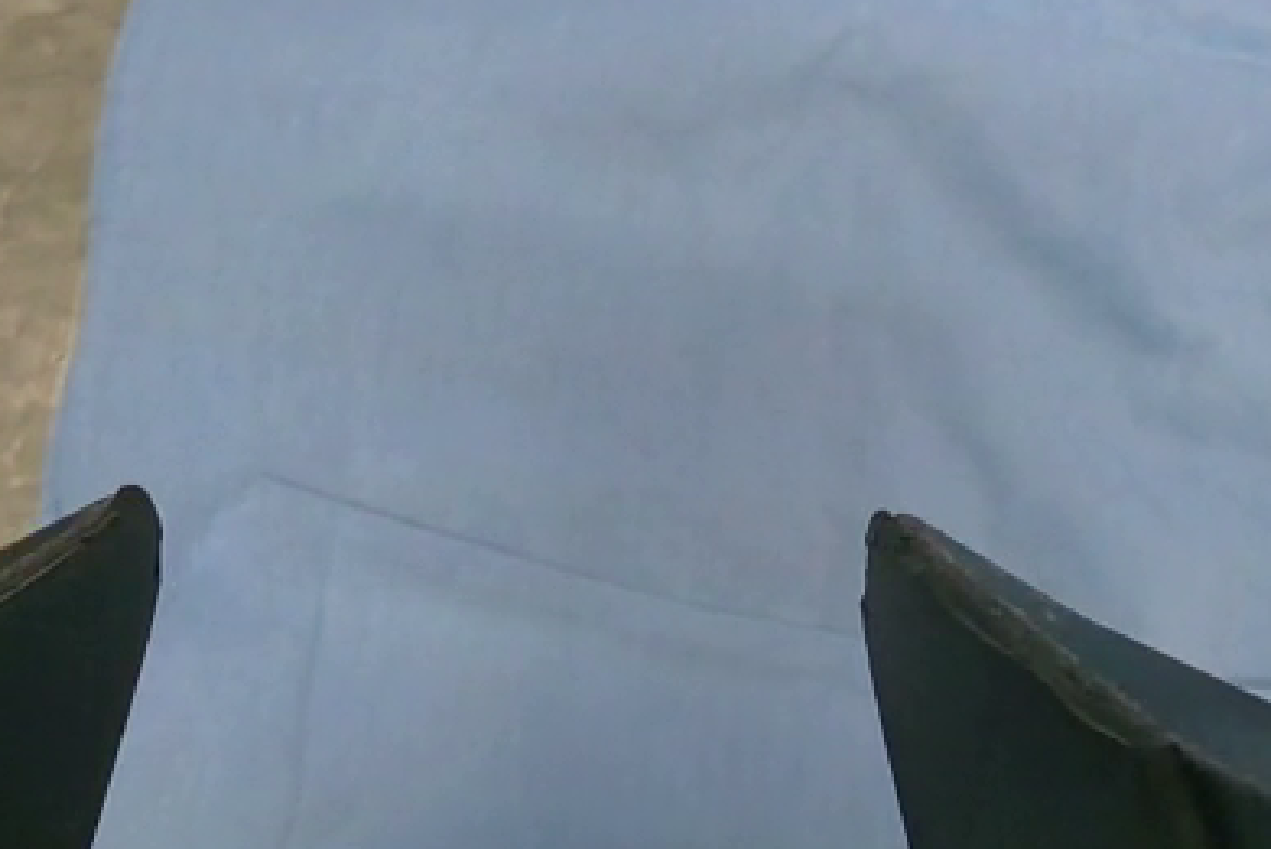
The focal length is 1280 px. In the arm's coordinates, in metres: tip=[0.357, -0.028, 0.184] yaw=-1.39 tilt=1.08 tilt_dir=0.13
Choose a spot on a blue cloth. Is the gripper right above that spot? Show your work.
Blue cloth: at (697, 121)
Going straight down, the gripper lands at: (467, 585)
Error right in the picture ≈ 0.058 m
Error up in the picture ≈ 0.122 m
Picture right, in the arm's axes = (cos(yaw), sin(yaw)) = (cos(-1.39), sin(-1.39)) = (0.180, -0.984)
Picture up, in the arm's axes = (-sin(yaw), cos(yaw)) = (0.984, 0.180)
Move = error right * picture right + error up * picture up = 0.058 * (0.180, -0.984) + 0.122 * (0.984, 0.180) = (0.130, -0.035) m
Target = tip + move = (0.357, -0.028) + (0.130, -0.035) = (0.487, -0.063) m
Length of the move = sqrt(0.130^2 + (-0.035)^2) = 0.135 m
Lined up (within 0.02 m)? 0.135 >= 0.02, so no
